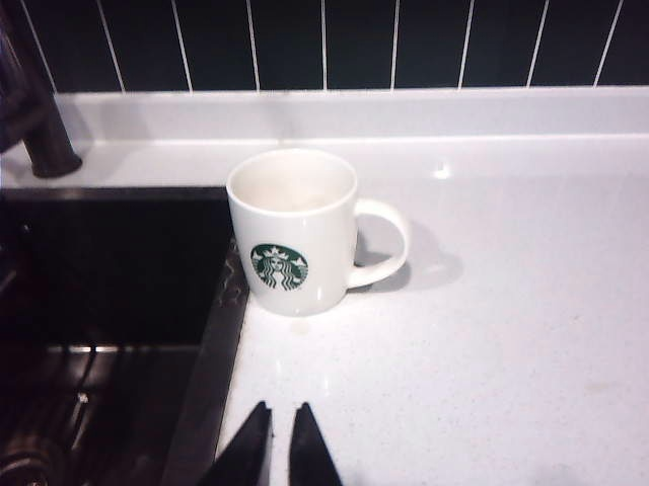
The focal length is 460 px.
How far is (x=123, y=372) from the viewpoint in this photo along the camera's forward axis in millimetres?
536

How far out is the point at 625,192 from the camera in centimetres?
45.6

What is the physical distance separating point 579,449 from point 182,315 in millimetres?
414

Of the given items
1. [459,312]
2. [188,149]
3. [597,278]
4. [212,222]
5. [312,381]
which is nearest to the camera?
[312,381]

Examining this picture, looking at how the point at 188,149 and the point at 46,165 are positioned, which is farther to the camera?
the point at 188,149

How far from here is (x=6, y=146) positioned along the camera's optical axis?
1.372 ft

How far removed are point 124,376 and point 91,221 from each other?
18.9 centimetres

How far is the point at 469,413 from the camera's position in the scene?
0.874ft

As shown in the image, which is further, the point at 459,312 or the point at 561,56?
the point at 561,56

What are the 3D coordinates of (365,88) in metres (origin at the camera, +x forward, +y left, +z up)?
(0.530, -0.040, 0.176)

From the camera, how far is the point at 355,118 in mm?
539

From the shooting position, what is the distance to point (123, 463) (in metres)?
0.452

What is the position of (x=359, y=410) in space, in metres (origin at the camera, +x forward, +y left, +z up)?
(0.270, -0.017, -0.099)

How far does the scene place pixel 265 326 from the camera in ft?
1.059

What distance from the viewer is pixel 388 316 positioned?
32.8 cm

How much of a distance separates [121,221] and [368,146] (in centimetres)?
28.2

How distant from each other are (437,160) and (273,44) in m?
0.220

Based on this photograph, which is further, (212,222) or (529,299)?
(212,222)

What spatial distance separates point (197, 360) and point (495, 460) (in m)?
0.183

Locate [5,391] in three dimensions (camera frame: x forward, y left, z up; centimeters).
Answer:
(51.8, 36.5, -16.9)

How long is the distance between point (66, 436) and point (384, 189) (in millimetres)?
414

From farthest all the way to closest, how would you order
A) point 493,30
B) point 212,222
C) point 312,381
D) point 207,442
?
1. point 493,30
2. point 212,222
3. point 312,381
4. point 207,442

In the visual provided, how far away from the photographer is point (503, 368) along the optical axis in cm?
29.1
